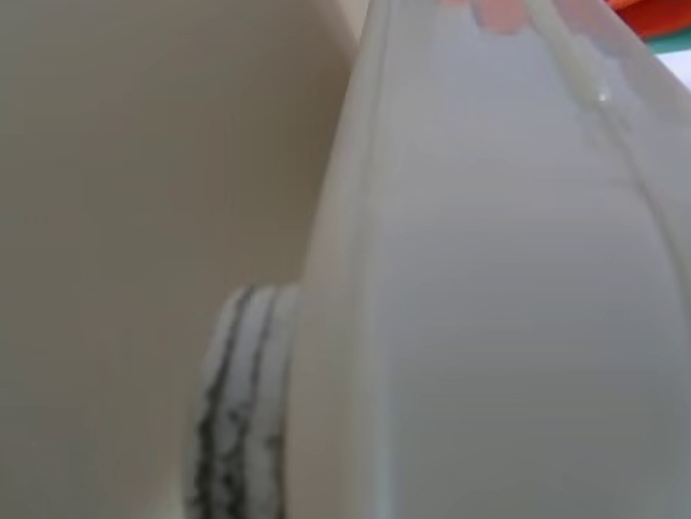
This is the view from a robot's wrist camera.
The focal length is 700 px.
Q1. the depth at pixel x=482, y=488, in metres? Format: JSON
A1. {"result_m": 0.054}

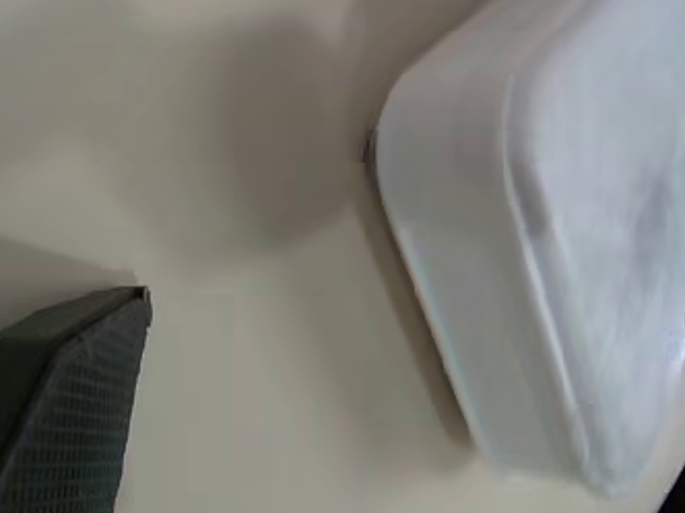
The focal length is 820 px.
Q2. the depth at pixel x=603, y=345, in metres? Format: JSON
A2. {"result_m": 0.132}

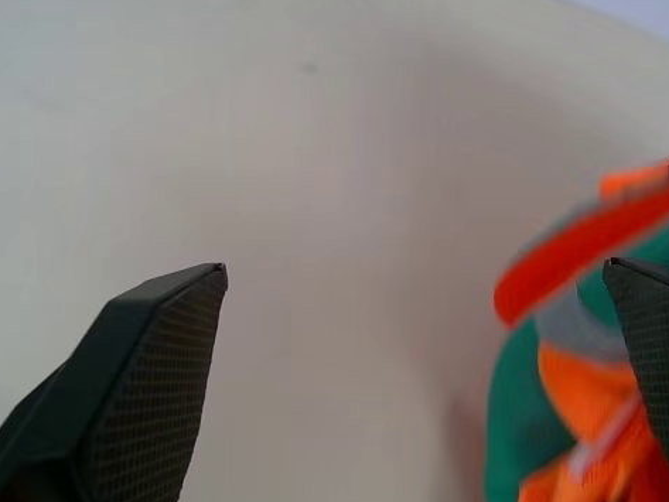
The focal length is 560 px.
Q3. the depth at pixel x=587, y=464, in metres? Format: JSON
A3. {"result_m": 0.115}

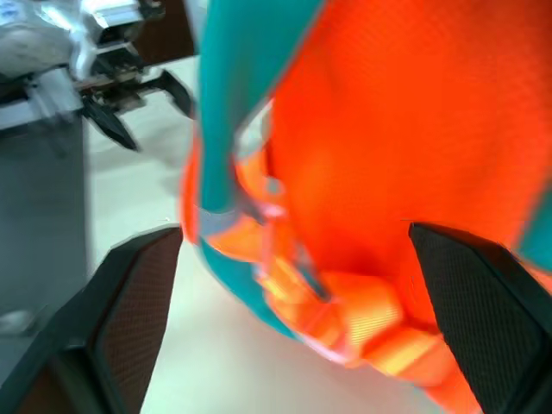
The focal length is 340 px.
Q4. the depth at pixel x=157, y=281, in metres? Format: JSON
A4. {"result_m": 0.081}

